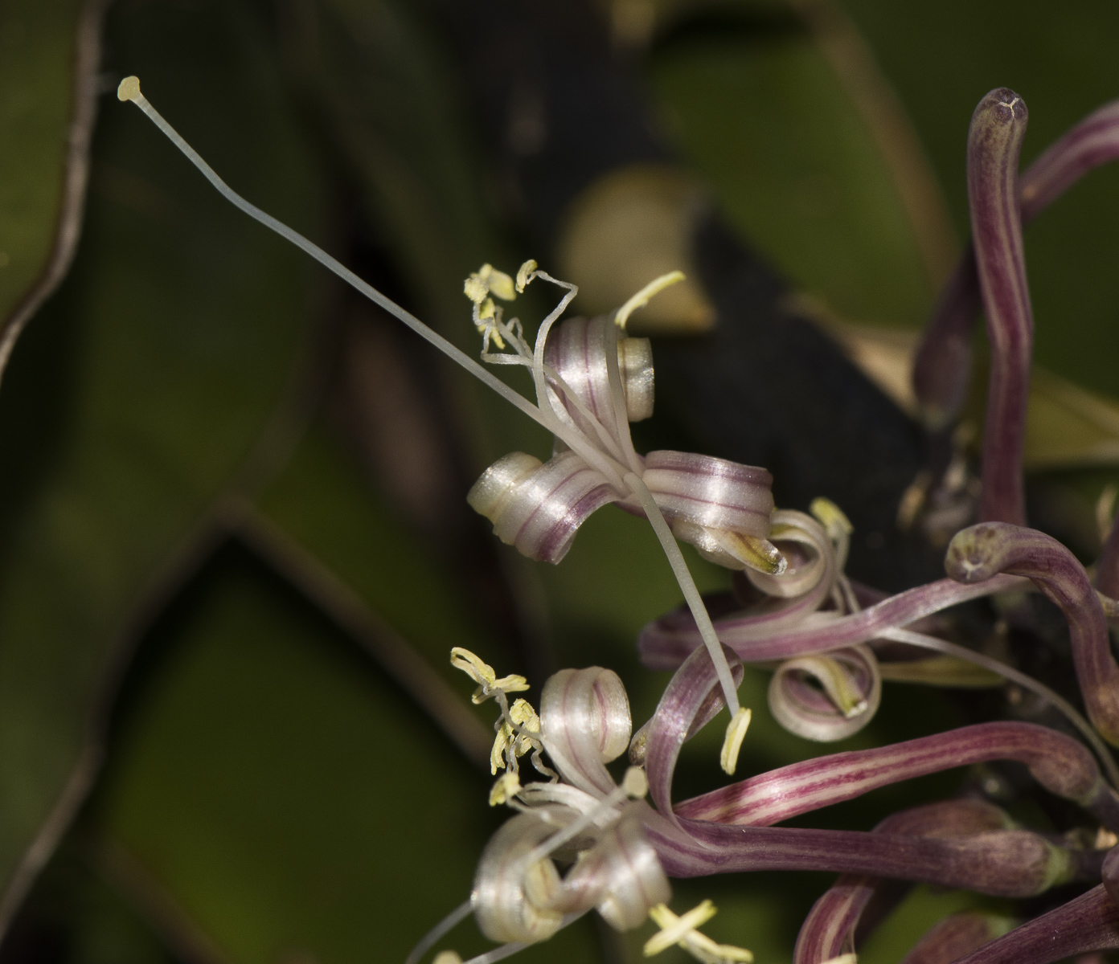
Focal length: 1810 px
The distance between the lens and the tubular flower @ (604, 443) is 10.3 centimetres.
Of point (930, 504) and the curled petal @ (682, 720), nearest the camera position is the curled petal @ (682, 720).
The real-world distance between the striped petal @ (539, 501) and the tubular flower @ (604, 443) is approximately 0.5 centimetres.
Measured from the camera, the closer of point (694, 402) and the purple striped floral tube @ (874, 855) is the purple striped floral tube @ (874, 855).
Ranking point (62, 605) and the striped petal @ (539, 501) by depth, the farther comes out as point (62, 605).
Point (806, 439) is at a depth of 13.7 centimetres.
